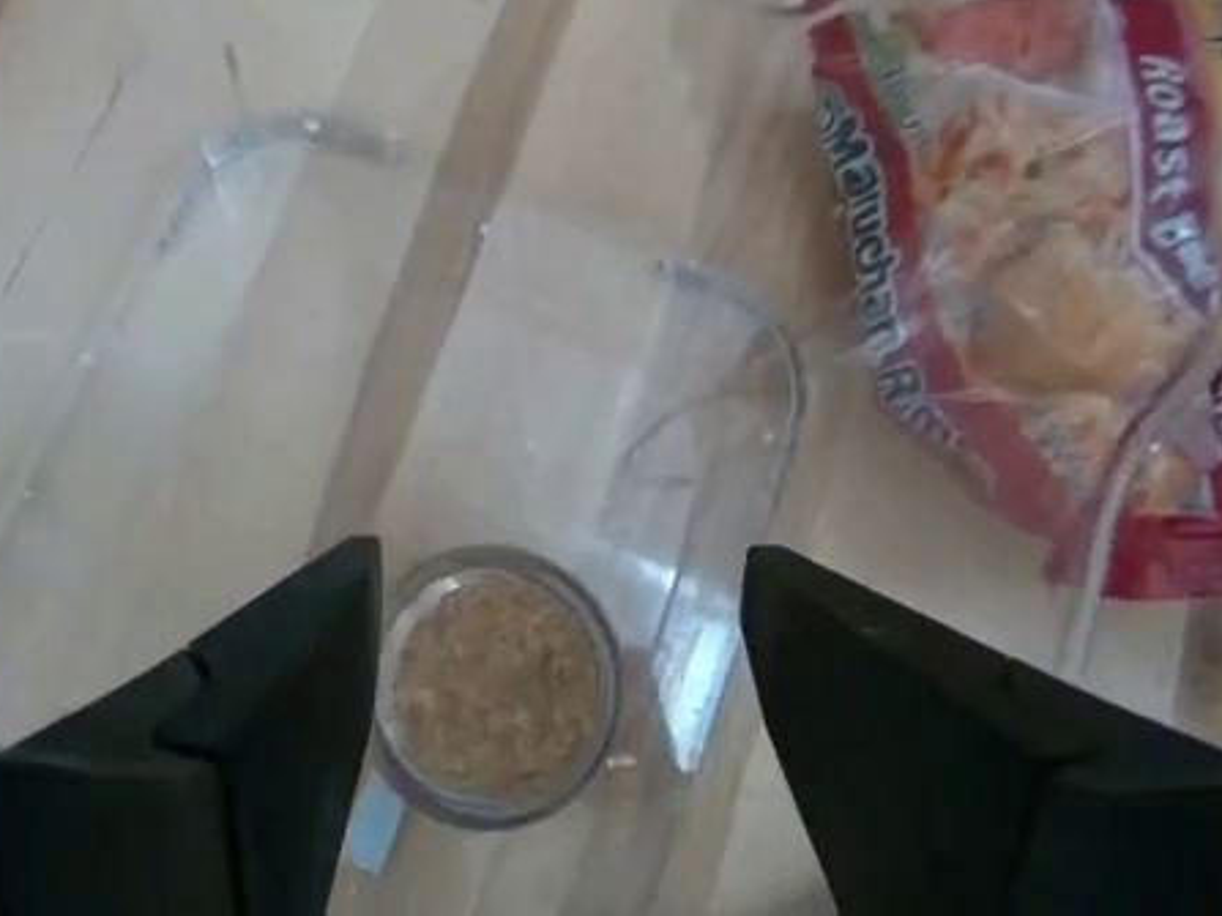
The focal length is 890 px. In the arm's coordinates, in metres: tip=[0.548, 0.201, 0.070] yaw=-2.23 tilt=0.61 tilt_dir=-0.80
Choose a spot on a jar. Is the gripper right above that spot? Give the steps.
Jar: at (493, 684)
Spot straight below the gripper: (499, 607)
Gap right in the image ~ -0.001 m
Gap up in the image ~ -0.016 m
Image right, in the arm's axes = (cos(yaw), sin(yaw)) = (cos(-2.23), sin(-2.23)) = (-0.612, -0.790)
Image up, in the arm's axes = (-sin(yaw), cos(yaw)) = (0.790, -0.612)
Move = gap right * image right + gap up * image up = -0.001 * (-0.612, -0.790) + (-0.016) * (0.790, -0.612) = (-0.012, 0.011) m
Target = tip + move = (0.548, 0.201) + (-0.012, 0.011) = (0.536, 0.212) m
Distance to move = sqrt((-0.012)**2 + 0.011**2) = 0.016 m
Lined up (within 0.02 m)? 0.016 < 0.02, so yes
